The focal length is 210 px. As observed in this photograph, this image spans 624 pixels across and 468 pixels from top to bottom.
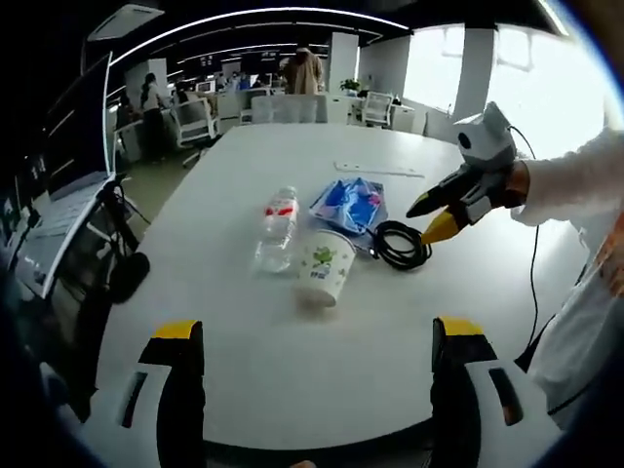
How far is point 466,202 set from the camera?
0.190 metres

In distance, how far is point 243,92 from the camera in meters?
2.229

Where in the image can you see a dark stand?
[117, 244]

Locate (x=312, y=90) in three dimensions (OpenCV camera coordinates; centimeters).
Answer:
(-7.5, -186.3, 226.4)

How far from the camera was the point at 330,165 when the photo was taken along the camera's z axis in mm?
575

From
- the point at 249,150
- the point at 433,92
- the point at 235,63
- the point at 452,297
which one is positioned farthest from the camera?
the point at 433,92

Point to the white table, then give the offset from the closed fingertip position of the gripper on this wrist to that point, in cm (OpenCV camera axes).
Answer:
[292,370], offset (-2.5, 10.3, 6.4)

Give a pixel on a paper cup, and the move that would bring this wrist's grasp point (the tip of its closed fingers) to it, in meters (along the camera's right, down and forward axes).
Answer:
(327, 266), offset (0.013, -0.010, 0.108)

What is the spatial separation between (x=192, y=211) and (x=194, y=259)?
146 mm

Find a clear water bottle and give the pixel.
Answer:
(276, 229)

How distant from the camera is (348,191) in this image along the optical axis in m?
0.389

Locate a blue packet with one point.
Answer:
(349,205)

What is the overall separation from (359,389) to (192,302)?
0.787 ft

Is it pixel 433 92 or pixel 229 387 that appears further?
pixel 433 92

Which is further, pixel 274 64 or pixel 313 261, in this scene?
pixel 274 64

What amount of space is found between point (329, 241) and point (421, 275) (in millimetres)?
170

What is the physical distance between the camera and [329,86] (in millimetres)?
4560

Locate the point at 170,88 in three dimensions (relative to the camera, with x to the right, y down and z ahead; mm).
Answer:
(-2356, -2278, 2023)

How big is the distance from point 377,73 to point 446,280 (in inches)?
231.30

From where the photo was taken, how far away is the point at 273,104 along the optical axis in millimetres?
989

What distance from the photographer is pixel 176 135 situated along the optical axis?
6.230 ft

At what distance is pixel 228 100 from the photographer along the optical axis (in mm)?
3613

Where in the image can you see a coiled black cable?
[400, 244]
